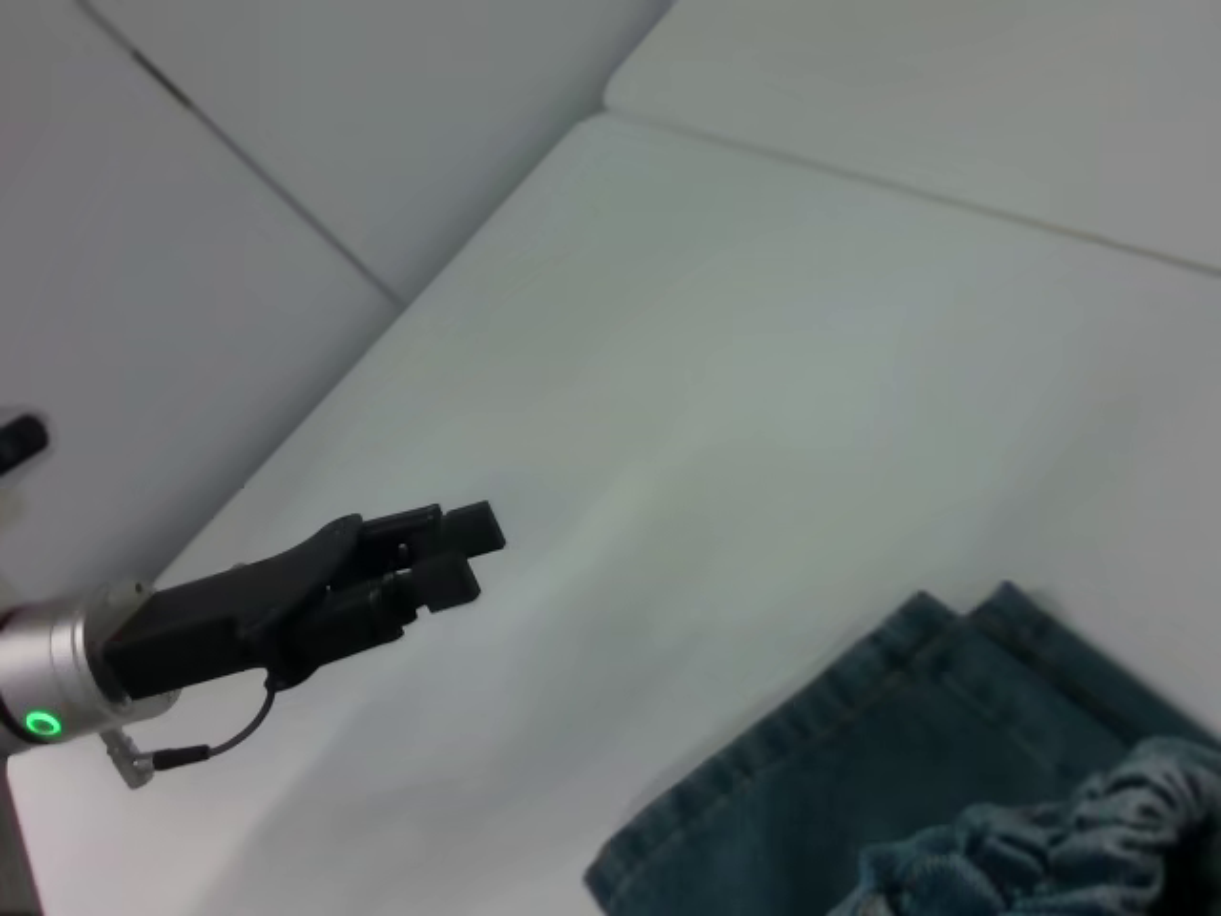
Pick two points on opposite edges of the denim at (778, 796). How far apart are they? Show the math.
Real span ≈ 19.2 cm
Edge pixels: (589, 882), (1096, 652)
Apparent span = sqrt((1096 - 589)^2 + (882 - 652)^2) = 557 px
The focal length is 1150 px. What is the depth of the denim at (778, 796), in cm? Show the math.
Distance = focal length * real span / apparent span = 1150 * 19.2 / 557 = 39.6 cm
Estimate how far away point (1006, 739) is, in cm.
38.3
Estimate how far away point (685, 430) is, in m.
0.570
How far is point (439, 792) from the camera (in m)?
0.523
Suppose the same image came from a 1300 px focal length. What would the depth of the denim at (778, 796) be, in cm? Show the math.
Distance = focal length * real span / apparent span = 1300 * 19.2 / 557 = 44.8 cm
